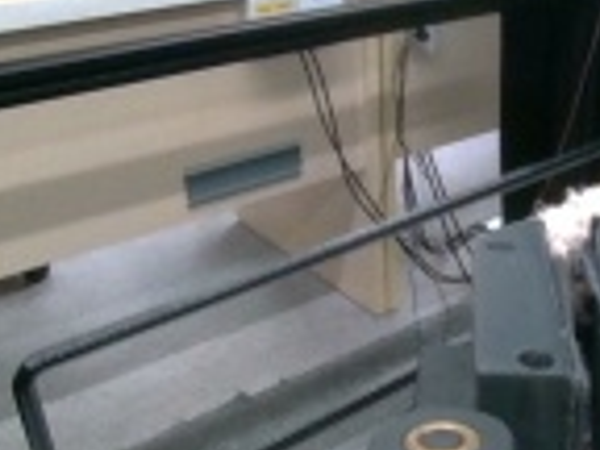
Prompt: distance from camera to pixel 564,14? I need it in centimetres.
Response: Around 137.6 cm.

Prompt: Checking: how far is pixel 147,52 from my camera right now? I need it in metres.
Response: I'd estimate 1.037 m.

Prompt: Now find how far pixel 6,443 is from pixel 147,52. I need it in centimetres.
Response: The distance is about 82.8 cm.

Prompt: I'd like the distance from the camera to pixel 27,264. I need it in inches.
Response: Roughly 56.5 in.

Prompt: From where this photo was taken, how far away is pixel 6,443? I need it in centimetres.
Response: I'd estimate 158.0 cm.

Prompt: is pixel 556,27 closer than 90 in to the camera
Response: yes

